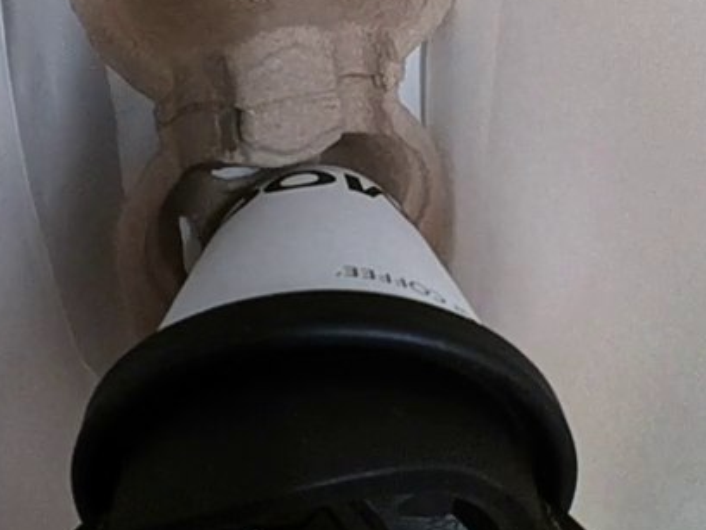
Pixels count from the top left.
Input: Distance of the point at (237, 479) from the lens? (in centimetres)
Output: 6.6
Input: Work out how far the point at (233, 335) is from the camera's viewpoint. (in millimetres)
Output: 76
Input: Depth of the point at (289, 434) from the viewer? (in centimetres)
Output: 6.9
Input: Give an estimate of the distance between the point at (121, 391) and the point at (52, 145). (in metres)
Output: 0.122
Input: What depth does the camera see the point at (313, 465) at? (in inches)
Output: 2.6
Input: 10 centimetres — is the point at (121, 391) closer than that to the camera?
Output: yes
